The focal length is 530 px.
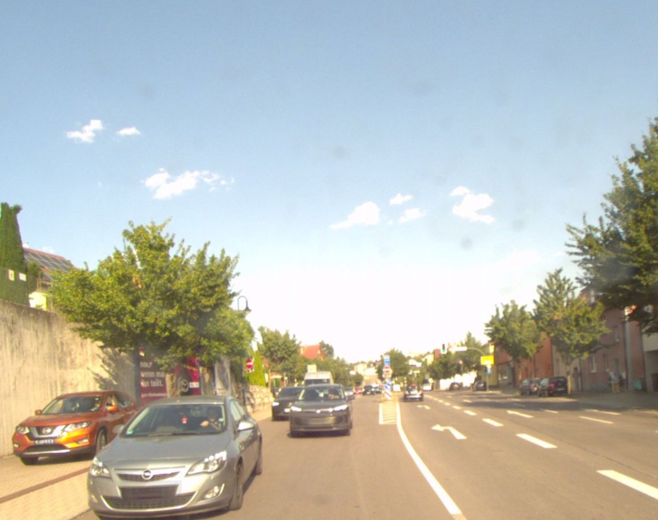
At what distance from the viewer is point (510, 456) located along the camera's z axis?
10.2 metres

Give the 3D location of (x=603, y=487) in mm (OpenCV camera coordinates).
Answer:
(4067, 3298, 7090)

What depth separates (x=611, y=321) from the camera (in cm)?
3594

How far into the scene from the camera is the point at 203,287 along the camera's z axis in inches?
641

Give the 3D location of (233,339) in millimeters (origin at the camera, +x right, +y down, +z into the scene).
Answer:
(-4322, 3716, 24173)

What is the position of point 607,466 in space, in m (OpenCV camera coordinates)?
(5.04, 3.65, 8.74)

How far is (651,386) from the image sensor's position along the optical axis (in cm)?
2942

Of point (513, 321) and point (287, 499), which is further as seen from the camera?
point (513, 321)

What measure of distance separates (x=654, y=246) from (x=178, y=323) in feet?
52.9

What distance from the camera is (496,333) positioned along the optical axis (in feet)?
160

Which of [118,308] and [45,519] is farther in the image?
[118,308]

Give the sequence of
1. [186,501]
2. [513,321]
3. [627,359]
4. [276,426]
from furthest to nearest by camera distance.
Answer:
1. [513,321]
2. [627,359]
3. [276,426]
4. [186,501]

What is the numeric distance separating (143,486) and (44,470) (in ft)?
26.0

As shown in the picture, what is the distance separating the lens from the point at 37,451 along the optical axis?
11.1 metres

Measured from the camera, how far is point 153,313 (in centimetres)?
1603

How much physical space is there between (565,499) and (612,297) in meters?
14.6

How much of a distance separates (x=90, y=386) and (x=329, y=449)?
33.2 ft

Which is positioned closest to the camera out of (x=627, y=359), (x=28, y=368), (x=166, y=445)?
(x=166, y=445)

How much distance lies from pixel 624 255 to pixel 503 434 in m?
8.58

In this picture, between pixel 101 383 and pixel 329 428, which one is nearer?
pixel 329 428

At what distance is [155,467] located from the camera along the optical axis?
5643mm

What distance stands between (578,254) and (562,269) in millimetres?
14311

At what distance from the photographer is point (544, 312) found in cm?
3506
